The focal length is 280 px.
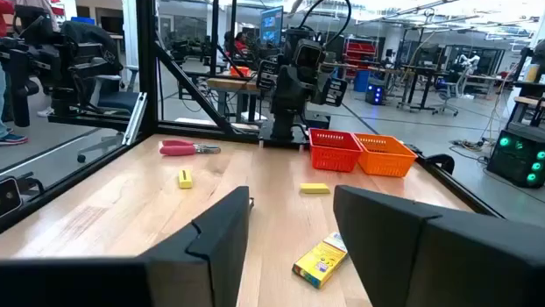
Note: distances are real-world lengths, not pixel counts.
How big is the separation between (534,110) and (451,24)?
218.5 cm

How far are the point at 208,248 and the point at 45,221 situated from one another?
438 millimetres

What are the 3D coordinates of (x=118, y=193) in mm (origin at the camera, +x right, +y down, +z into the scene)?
(-255, 66, 466)

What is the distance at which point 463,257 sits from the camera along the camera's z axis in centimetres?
4.6

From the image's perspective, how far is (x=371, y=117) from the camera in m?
5.101

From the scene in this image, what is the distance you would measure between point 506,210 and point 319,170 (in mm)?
2577

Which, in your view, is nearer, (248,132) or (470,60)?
(248,132)

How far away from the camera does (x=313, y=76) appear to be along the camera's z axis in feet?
1.943

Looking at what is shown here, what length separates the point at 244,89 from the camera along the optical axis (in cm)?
198.5

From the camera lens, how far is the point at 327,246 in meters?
0.376

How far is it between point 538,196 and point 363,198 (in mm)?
3637

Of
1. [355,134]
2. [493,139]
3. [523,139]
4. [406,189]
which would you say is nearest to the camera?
[406,189]

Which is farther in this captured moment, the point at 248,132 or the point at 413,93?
the point at 413,93

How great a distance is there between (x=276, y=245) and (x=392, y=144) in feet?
1.615

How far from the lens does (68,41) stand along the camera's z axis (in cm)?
72.2

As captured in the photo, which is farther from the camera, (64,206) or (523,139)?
(523,139)

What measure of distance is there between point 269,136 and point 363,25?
4998 millimetres

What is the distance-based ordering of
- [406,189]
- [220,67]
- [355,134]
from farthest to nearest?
[220,67] → [355,134] → [406,189]

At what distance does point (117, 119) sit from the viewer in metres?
0.776

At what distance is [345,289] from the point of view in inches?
12.74

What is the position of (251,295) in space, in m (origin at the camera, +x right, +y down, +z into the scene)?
(-0.023, 0.150, 0.302)

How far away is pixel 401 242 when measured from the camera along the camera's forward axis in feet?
0.208

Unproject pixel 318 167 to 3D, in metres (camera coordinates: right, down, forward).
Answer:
(0.103, 0.030, 0.643)
